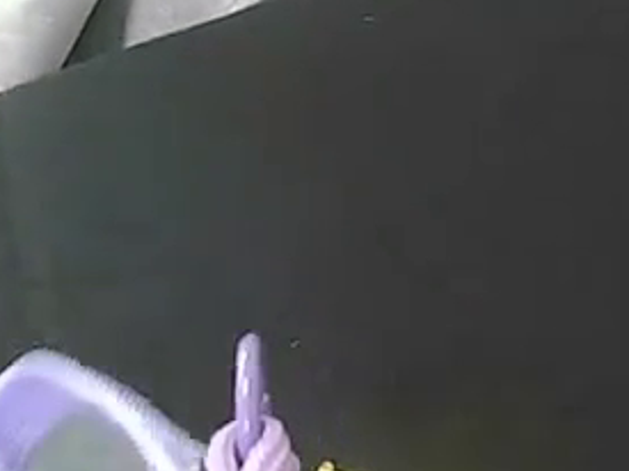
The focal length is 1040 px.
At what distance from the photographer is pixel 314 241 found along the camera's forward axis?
1.535 ft

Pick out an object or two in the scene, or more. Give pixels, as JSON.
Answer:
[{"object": "pouch", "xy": [37, 449]}]

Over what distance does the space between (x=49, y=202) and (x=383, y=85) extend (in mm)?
176

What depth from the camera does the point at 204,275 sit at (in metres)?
0.47

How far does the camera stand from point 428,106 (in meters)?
0.50

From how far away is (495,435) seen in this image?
0.40 m

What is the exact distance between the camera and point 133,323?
0.46 meters

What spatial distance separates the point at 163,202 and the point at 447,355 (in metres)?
0.16

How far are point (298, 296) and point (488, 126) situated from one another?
0.12 metres

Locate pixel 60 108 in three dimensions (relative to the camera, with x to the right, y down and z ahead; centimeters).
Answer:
(-13.5, -6.7, 54.8)

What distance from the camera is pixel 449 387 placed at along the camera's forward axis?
1.361 ft

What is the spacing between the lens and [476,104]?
19.68 inches

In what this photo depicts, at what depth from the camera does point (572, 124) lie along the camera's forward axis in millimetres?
483

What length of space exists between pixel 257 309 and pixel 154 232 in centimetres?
7.1

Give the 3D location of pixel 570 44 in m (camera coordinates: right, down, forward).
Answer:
(0.124, -0.093, 0.512)
